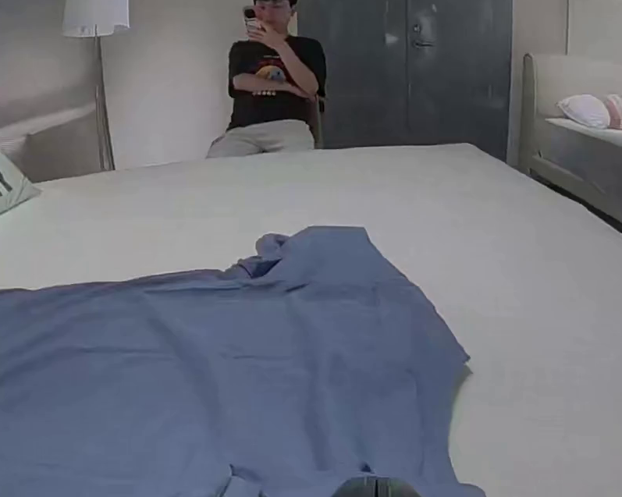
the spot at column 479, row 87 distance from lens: 281.9 cm
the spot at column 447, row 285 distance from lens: 49.3 cm
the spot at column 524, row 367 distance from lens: 34.3 cm
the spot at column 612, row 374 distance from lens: 31.3 cm
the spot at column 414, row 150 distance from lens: 133.5 cm
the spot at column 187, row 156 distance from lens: 298.4 cm
